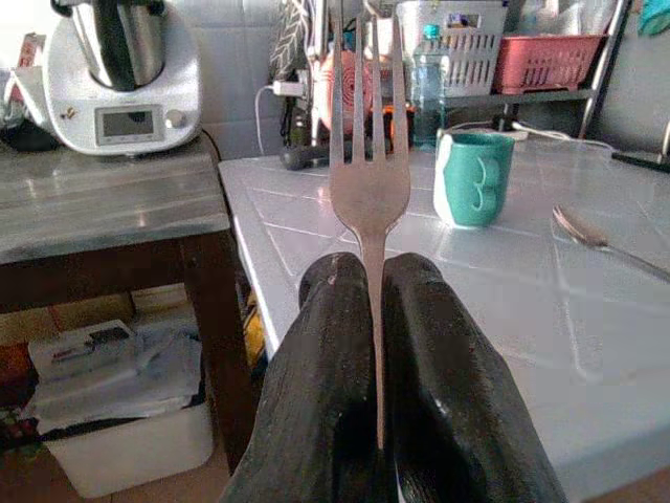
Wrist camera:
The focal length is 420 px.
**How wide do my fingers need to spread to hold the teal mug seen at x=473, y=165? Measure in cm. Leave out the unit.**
7.3

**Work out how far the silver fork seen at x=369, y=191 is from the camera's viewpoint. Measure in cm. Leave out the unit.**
11.8

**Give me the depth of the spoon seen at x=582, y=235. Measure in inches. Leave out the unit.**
16.5

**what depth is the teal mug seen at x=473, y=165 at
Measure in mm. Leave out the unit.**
422

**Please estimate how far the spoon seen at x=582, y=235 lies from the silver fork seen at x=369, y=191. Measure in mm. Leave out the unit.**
386

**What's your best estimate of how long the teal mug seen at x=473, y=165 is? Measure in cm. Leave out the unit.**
10.7

